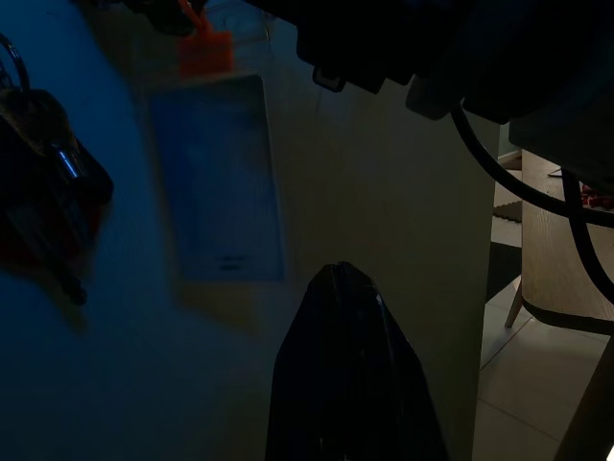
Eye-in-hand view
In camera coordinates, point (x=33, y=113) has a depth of 11.9 centimeters.
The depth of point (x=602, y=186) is 11.3 centimeters.
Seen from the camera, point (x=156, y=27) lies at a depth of 15.3 centimeters.
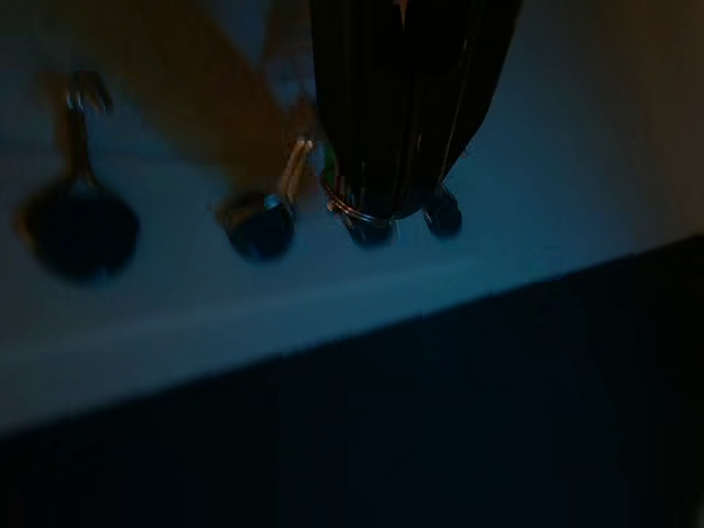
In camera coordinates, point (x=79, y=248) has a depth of 8.9 centimeters.
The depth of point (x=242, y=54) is 11.8 centimeters.
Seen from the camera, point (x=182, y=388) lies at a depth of 10.2 centimeters.
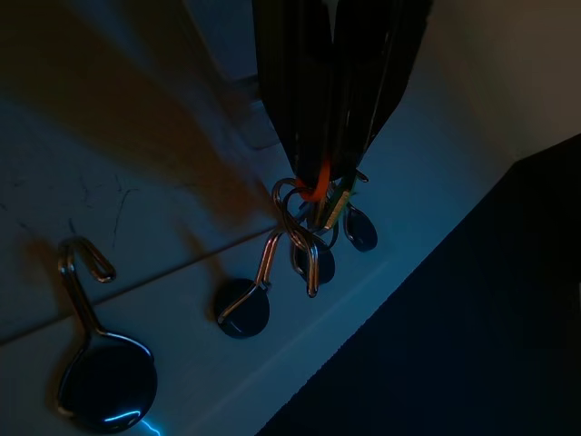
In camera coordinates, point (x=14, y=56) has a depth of 9.2 centimeters.
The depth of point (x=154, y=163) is 11.1 centimeters.
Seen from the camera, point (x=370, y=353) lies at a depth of 15.7 centimeters.
